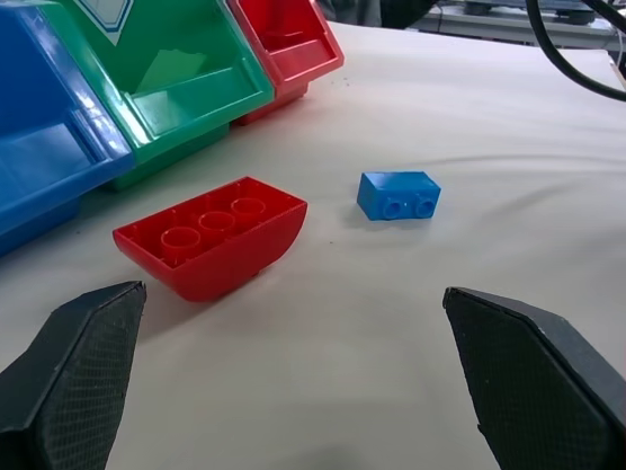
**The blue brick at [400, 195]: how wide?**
2.4 centimetres.

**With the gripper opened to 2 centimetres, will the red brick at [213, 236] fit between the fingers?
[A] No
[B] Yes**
A

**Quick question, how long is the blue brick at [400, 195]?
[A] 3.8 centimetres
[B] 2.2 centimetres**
A

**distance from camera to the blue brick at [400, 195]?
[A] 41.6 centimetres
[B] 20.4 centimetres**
B

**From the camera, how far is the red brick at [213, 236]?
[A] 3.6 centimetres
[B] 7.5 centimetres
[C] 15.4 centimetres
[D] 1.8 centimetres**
C

